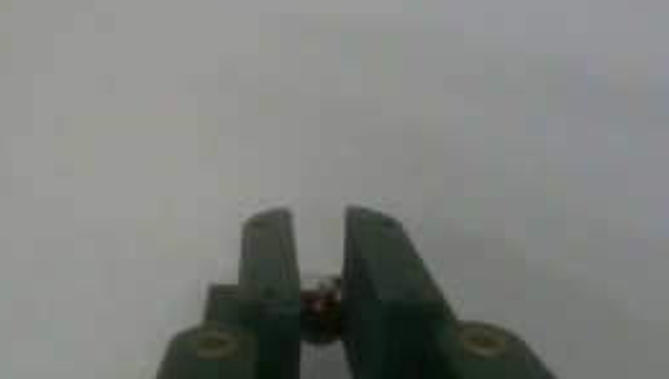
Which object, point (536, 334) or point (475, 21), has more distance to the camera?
Point (475, 21)
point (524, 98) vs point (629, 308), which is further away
Point (524, 98)
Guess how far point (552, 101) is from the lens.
Around 152 mm
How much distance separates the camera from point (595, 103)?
Around 151 mm
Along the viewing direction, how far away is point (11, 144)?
Around 148 mm
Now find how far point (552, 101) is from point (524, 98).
Around 7 mm
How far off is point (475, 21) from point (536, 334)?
Around 87 mm
